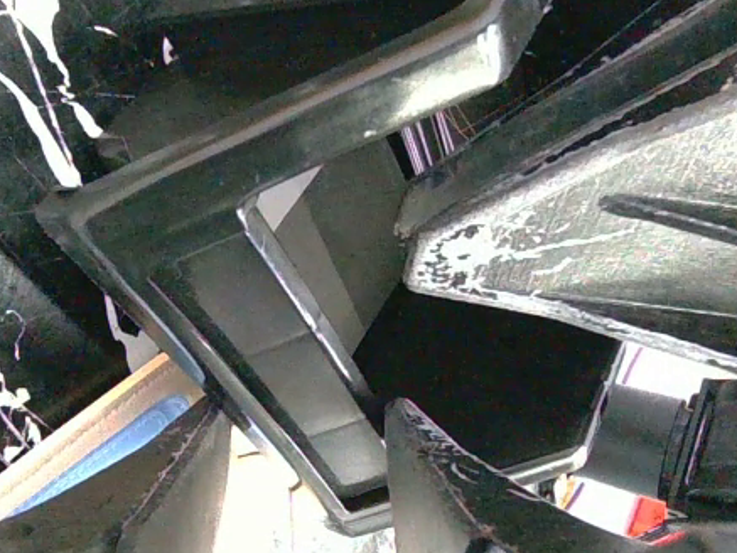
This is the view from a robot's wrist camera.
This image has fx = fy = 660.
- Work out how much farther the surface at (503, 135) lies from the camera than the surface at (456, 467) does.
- Roughly 27 millimeters.
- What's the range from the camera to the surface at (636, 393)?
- 394 millimeters or so.
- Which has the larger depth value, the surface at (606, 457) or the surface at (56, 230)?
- It would be the surface at (606, 457).
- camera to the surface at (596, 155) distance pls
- About 108 millimeters from the camera.
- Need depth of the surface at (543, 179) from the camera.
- Around 110 millimeters.
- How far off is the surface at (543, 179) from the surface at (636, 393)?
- They're about 323 millimeters apart.
